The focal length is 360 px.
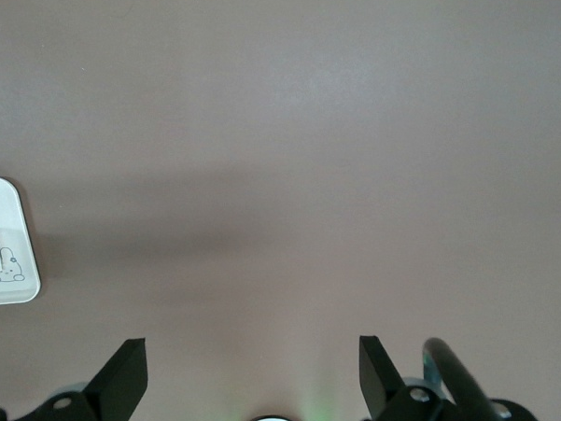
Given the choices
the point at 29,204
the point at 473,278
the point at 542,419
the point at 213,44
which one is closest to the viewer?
the point at 213,44

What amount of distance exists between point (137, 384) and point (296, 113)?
0.495 metres

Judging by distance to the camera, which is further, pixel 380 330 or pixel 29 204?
pixel 380 330

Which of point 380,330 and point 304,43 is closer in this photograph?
point 304,43

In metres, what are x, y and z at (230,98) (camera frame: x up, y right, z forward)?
(0.175, -0.079, 0.564)

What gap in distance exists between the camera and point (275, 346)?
673 millimetres

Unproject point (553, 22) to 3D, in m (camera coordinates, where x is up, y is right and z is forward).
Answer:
(0.288, 0.417, 0.555)

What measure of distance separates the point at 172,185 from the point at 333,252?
0.297m

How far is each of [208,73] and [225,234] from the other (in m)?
0.261

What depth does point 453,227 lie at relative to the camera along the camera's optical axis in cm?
62.9

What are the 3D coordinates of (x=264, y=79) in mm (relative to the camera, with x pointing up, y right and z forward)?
(203, -25, 559)

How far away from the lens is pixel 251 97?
1.853 ft

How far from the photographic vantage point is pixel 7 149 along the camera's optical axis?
1.864 ft

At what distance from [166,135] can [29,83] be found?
0.220 m

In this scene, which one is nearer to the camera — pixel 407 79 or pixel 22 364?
pixel 407 79

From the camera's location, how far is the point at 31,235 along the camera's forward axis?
1.979 feet

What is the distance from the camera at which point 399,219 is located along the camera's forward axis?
622 mm

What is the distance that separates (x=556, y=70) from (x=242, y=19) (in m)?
0.500

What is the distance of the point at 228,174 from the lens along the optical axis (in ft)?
1.943

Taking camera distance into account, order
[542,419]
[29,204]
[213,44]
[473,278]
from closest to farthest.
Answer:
1. [213,44]
2. [29,204]
3. [473,278]
4. [542,419]

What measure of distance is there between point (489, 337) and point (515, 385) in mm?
131

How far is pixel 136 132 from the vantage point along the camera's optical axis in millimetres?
570

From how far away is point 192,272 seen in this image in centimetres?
63.0
